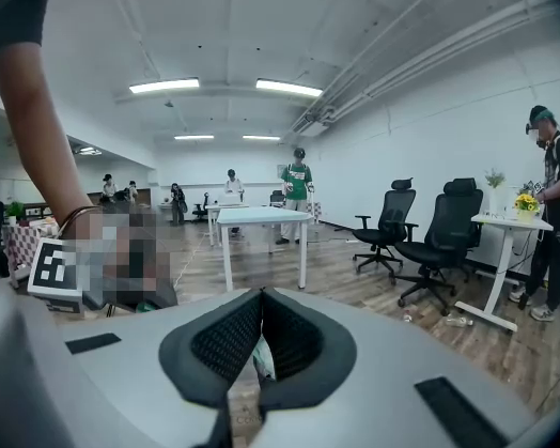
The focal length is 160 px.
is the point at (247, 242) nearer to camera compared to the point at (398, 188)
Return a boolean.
false
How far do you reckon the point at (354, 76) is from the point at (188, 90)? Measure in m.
3.57 meters
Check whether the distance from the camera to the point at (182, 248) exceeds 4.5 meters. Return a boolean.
false
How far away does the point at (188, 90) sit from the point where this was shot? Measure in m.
2.56 meters
